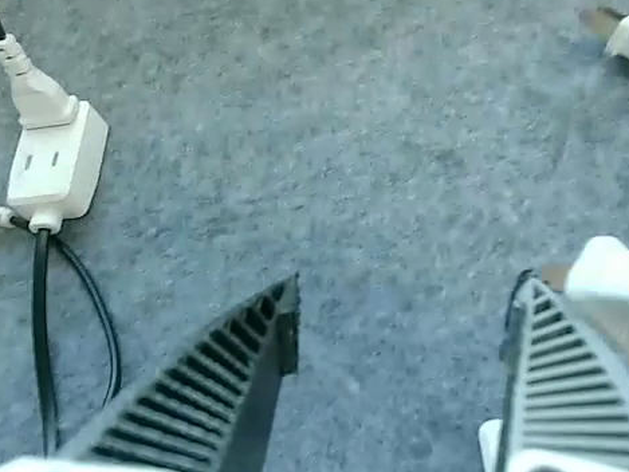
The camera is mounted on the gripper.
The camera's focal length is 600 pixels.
**Depth check: is the grey table seen at (341, 85) in front of the spot at pixel (610, 172) from the camera's point of view? Reply YES or NO.**
NO

**quick check: the spot at pixel (373, 233) or the spot at pixel (588, 326) closer to cam?**
the spot at pixel (588, 326)

**What's the range from the camera to the spot at pixel (152, 233)?**
23cm

**The spot at pixel (424, 40) — depth?**
23cm

**If I drew a straight line from the spot at pixel (610, 172) to the grey table seen at (341, 85), how long would it be?**
10cm

**How far does the camera sit from the spot at pixel (118, 374)?**
21cm

**Straight-line distance, the spot at pixel (588, 326) to the spot at pixel (373, 233)?**
11cm

